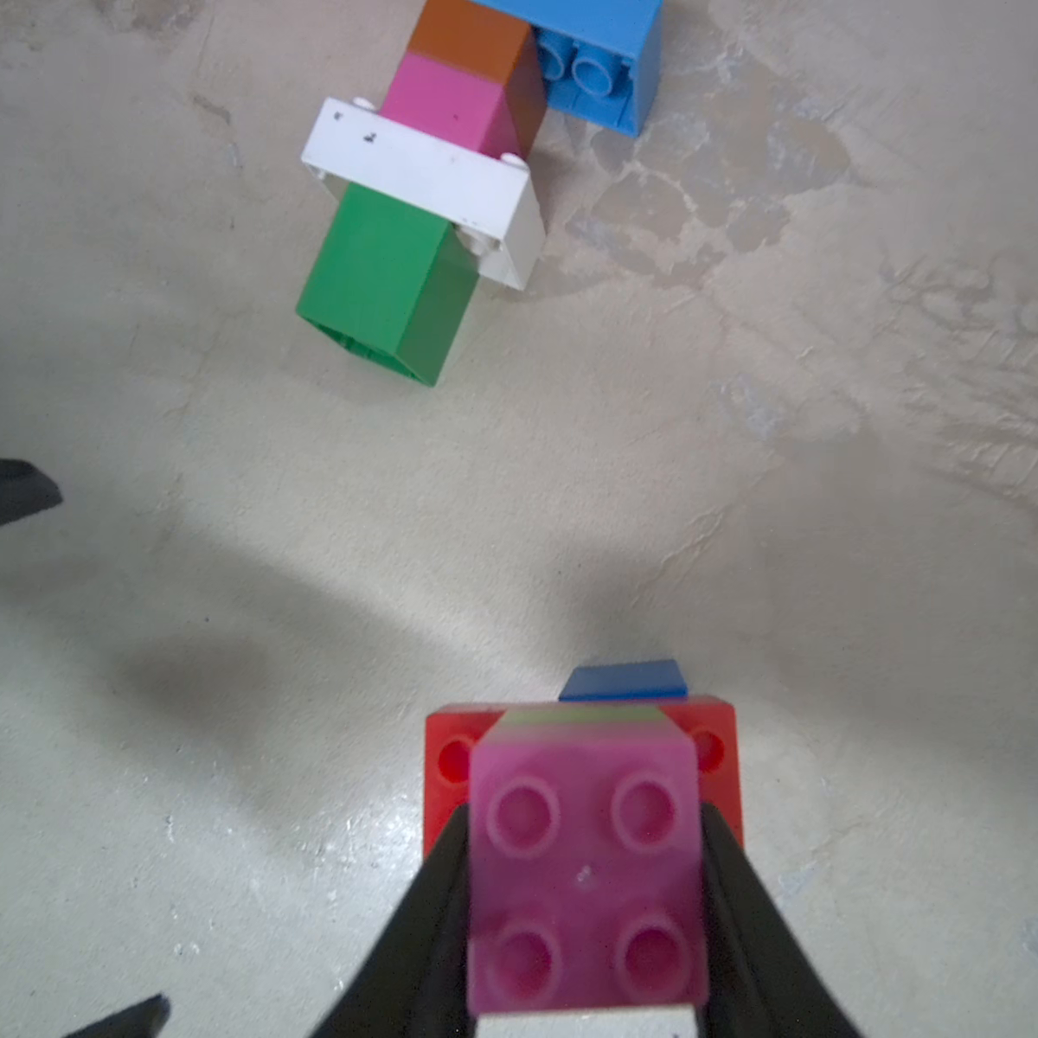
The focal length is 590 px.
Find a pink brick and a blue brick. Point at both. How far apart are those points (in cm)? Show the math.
Pink brick: pixel (584, 791), depth ≈ 8.4 cm
Blue brick: pixel (595, 37), depth ≈ 16.4 cm
Difference across the image ≈ 16.2 cm
Depth difference = 16.4 - 8.4 = 8.0 cm
Distance = sqrt(difference across the image^2 + depth difference^2) = sqrt(16.2^2 + 8.0^2) = 18.1 cm
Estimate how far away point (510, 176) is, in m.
0.163
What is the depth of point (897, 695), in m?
0.177
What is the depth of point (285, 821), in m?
0.187
